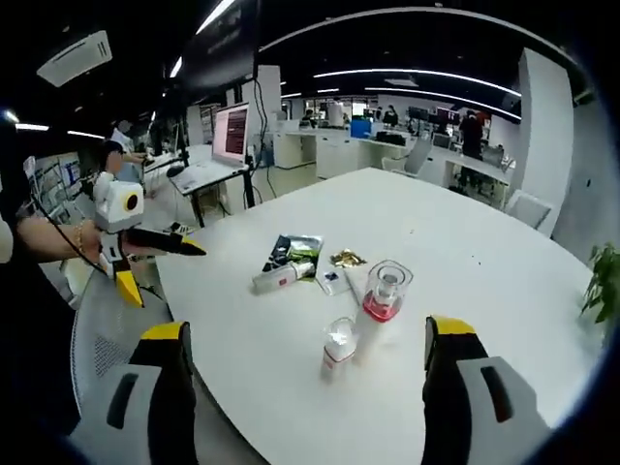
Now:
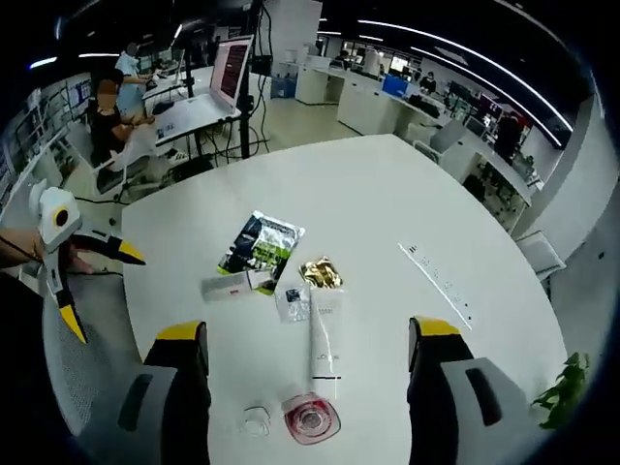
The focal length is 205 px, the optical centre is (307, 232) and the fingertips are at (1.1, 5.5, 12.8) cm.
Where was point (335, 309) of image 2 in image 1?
[369, 277]
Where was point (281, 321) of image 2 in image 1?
[327, 294]
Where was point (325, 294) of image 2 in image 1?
[356, 270]
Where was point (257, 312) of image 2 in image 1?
[305, 293]
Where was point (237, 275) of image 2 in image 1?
[284, 267]
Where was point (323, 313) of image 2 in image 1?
[360, 282]
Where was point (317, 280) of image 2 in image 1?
[346, 263]
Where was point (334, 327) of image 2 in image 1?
[373, 289]
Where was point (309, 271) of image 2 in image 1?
[338, 259]
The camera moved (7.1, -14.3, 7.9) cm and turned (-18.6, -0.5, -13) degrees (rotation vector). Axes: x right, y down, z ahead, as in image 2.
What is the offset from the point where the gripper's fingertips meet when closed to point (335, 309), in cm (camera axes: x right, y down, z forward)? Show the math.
Same point in image 1: (369, 277)
Lens distortion: small
Corrected for the turn = (369, 277) rotated by (18.6, 0.5, 13) degrees = (365, 223)
Disparity in y = 223 − 309 = -86 px
Pixels from centre = 223 − 232 = -9 px
Depth = (focal length × move down − pixels from centre × move ahead) ÷ disparity = (205 × (-14.3) − (-9) × 7.9) ÷ (-86) = (-2931.5 − (-71.1)) ÷ (-86) = -2860.4 ÷ (-86) = 33.3 cm
Right of the camera ≈ 4.9 cm
Down from the camera ≈ 13.2 cm
Offset = (right, down, depth) − fingertips = (4.9, 13.2, 33.3) − (1.1, 5.5, 12.8) = (3.8, 7.7, 20.5) cm
Between the fingers? no
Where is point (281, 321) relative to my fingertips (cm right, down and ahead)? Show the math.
Same point in image 1: (327, 294)
Lens distortion: small
Corrected for the turn = (327, 294) rotated by (18.6, 0.5, 13) degrees = (321, 229)
Disparity in y = 229 − 321 = -92 px
Pixels from centre = 229 − 232 = -3 px
Depth = (focal length × move down − pixels from centre × move ahead) ÷ disparity = (205 × (-14.3) − (-3) × 7.9) ÷ (-92) = (-2931.5 − (-23.7)) ÷ (-92) = -2907.8 ÷ (-92) = 31.6 cm
Right of the camera ≈ -4.3 cm
Down from the camera ≈ 14.6 cm
Offset = (right, down, depth) − fingertips = (-4.3, 14.6, 31.6) − (1.1, 5.5, 12.8) = (-5.4, 9.1, 18.8) cm
Between the fingers? no
